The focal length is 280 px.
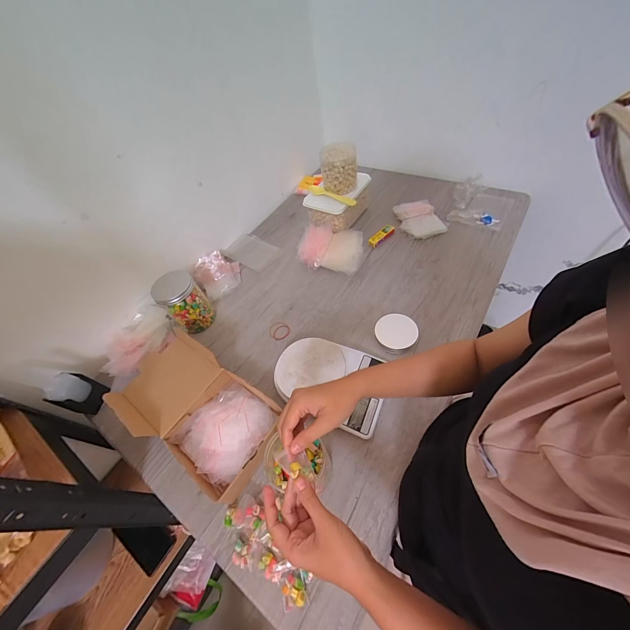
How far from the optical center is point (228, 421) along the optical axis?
0.512 metres

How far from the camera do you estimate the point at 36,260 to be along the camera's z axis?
0.513 m

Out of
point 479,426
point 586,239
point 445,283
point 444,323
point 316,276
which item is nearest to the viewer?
point 479,426

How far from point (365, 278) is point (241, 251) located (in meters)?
0.382

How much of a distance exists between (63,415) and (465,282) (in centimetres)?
98.6

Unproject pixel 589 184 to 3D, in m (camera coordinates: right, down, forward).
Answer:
(0.863, -0.410, 0.879)

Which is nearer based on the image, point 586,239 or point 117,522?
point 117,522

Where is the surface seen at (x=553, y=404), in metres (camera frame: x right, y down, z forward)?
(0.173, 0.065, 0.203)

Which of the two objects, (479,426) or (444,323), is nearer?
(479,426)

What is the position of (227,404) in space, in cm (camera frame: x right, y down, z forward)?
(-16.8, 17.3, 54.0)

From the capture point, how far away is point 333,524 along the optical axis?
0.290m

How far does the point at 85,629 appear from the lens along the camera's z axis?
63.5cm

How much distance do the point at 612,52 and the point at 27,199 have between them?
127.2 cm

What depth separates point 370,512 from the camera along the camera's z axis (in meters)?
0.435

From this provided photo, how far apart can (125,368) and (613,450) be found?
74.5 cm

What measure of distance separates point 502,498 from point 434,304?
497mm

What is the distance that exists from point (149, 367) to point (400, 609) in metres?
0.572

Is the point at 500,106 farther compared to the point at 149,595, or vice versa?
the point at 500,106

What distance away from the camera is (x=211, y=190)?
742 mm

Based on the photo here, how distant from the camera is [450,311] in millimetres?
636

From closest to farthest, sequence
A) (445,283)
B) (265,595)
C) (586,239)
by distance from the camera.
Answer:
(265,595)
(445,283)
(586,239)

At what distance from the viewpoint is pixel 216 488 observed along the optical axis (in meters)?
0.455

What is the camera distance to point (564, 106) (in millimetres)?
781
